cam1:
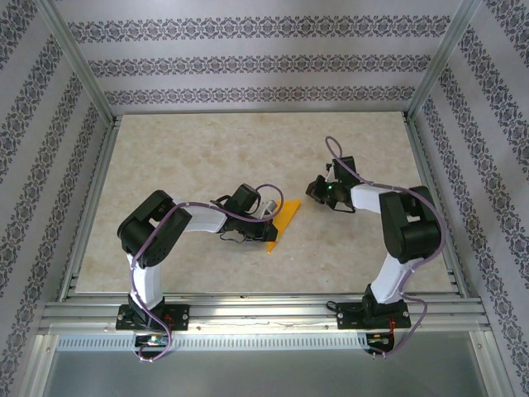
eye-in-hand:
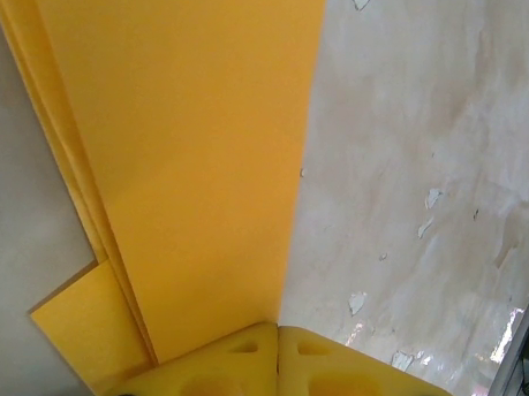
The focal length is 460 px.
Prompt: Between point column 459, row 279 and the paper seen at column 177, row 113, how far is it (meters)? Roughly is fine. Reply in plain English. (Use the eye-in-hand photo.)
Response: A straight line from the paper seen at column 177, row 113 to point column 459, row 279 would be 0.15 m long.

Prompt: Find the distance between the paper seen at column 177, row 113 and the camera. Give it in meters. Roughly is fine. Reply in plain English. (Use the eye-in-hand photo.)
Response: The scene depth at the paper seen at column 177, row 113 is 0.07 m.

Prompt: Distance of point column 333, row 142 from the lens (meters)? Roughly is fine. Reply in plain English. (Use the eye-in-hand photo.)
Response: The z-distance from the camera to point column 333, row 142 is 0.10 m.

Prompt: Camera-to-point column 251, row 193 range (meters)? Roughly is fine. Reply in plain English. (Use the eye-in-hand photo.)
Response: The camera sees point column 251, row 193 at a depth of 0.08 m.

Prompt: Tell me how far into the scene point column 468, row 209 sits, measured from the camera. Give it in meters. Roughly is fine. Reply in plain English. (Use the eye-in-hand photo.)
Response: Point column 468, row 209 sits 0.17 m from the camera.

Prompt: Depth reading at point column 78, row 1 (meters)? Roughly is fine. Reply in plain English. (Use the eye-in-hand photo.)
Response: Point column 78, row 1 lies at roughly 0.05 m from the camera.

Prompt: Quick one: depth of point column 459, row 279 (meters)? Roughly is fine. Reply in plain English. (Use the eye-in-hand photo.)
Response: Relative to the camera, point column 459, row 279 sits at a depth of 0.18 m.

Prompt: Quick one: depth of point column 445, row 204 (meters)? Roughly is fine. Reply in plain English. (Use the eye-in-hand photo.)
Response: Along the camera's viewing axis, point column 445, row 204 is 0.16 m out.

